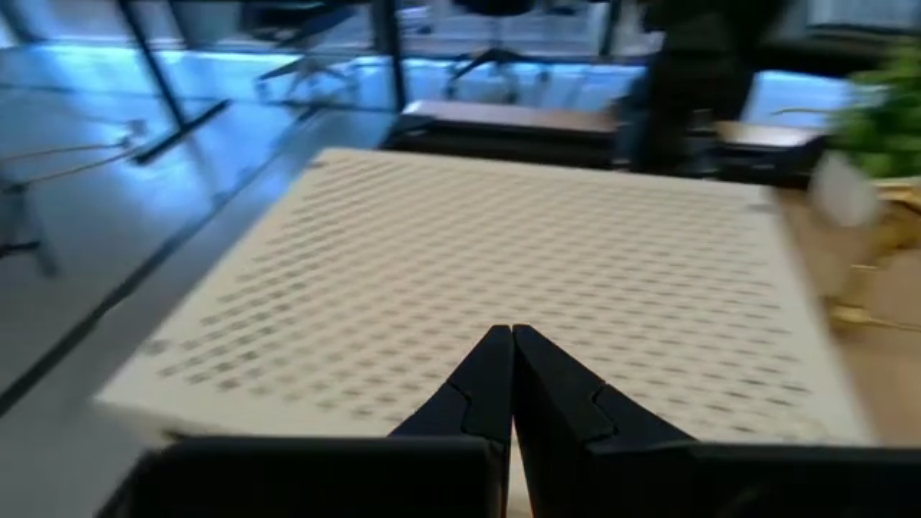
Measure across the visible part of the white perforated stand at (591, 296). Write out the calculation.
Actual size ≈ 32.7 cm
Edges: (189, 296), (810, 296)
Apparent size = 810 − 189 = 621 px
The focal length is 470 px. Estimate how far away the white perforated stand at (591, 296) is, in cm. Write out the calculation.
Distance = focal length × actual size / apparent size = 470 × 32.7 / 621 = 24.7 cm
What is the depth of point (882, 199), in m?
0.47
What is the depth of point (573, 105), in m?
2.64
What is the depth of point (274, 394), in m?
0.20
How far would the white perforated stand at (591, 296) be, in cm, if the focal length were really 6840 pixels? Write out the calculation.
Distance = focal length × actual size / apparent size = 6840 × 32.7 / 621 = 360.2 cm
